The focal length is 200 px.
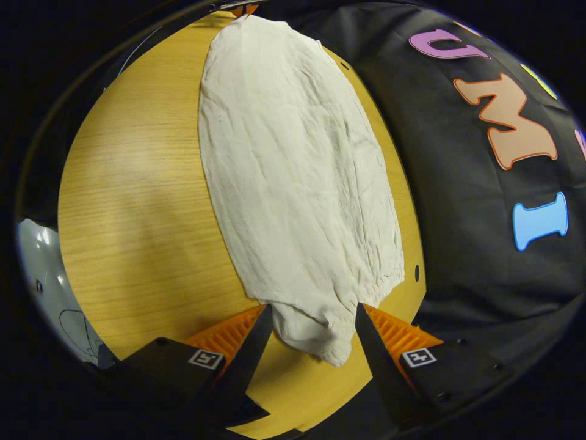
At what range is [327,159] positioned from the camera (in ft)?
0.70

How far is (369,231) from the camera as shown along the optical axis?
252mm

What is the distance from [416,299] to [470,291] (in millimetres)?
262

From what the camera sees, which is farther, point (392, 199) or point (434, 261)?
point (434, 261)

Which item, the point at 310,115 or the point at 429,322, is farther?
the point at 429,322

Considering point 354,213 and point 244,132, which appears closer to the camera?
point 244,132

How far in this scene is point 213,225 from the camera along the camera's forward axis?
128 millimetres

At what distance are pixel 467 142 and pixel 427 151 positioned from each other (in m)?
0.14

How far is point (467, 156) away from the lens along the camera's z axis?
0.37m

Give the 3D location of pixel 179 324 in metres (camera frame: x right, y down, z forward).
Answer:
(-0.075, 0.074, 0.092)

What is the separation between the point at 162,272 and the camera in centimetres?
9.7

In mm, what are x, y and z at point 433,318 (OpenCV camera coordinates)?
(566, 459, 550)

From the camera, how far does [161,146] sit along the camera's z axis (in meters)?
0.10

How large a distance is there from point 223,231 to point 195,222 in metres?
0.02

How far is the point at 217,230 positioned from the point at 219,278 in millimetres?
37

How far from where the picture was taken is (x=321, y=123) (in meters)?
0.22

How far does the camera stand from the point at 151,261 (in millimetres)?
93

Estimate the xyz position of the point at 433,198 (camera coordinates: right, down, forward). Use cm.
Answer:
(43.4, -8.1, 49.4)

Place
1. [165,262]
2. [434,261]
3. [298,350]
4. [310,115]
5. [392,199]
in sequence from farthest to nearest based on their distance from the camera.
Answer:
[434,261] → [392,199] → [310,115] → [298,350] → [165,262]

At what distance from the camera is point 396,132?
20.73 inches

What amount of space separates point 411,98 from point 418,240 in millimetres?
540

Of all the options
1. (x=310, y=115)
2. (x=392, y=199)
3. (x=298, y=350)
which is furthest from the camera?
(x=392, y=199)

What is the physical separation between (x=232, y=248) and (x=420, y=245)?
0.61m
